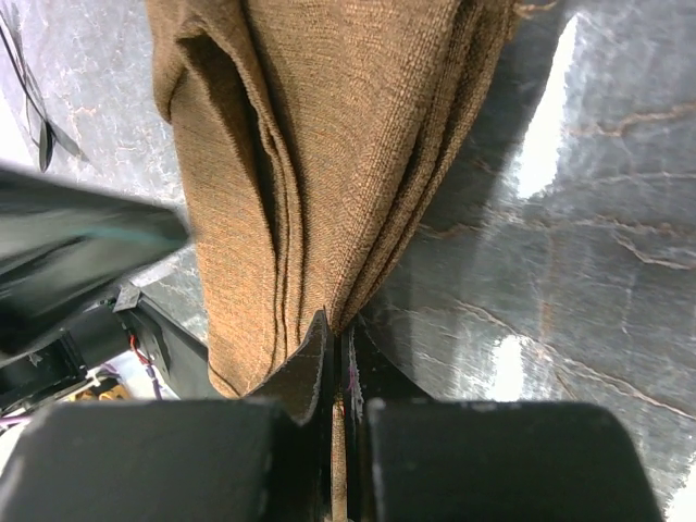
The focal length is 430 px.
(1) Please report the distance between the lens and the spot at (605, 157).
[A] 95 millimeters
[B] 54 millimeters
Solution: A
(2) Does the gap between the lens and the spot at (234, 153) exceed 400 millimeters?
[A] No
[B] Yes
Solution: A
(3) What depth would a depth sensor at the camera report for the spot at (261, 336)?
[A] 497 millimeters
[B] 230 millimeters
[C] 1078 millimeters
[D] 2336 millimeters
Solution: B
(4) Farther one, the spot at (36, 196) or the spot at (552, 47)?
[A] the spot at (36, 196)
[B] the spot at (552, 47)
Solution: A
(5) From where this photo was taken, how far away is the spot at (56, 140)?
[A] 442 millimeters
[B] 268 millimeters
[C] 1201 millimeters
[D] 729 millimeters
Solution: A
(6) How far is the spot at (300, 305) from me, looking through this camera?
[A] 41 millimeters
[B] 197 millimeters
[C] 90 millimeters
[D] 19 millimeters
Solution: B
